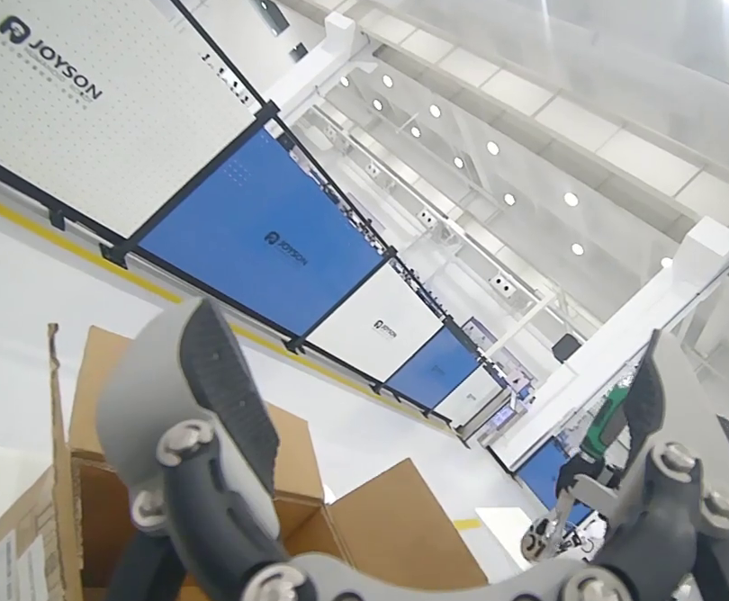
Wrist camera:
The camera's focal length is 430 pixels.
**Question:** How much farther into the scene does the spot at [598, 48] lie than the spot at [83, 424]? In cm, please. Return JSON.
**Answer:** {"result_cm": 473}

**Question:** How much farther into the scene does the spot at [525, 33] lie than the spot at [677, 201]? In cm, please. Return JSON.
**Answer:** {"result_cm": 90}

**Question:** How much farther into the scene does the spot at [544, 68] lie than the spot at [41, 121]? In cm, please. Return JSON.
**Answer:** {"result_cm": 403}

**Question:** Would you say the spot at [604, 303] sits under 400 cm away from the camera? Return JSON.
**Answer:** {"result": false}

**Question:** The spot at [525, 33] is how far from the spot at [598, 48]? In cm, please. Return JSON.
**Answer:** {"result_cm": 112}

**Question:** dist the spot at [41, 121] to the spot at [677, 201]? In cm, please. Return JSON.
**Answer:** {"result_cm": 603}

